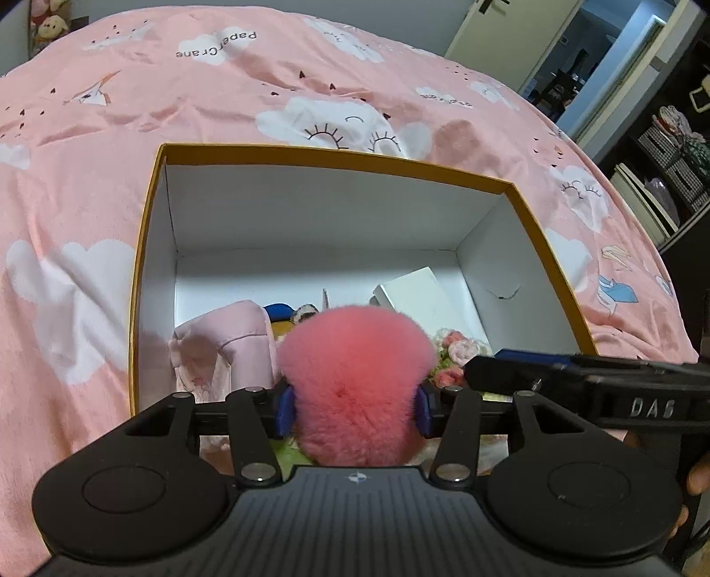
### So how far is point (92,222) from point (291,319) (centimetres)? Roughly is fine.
17 cm

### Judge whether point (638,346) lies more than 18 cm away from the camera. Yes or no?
yes

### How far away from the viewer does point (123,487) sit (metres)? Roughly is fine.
0.04 m

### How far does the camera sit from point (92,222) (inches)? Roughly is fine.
7 in

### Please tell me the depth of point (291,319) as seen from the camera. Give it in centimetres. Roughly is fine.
20 cm

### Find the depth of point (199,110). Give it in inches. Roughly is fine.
13 in

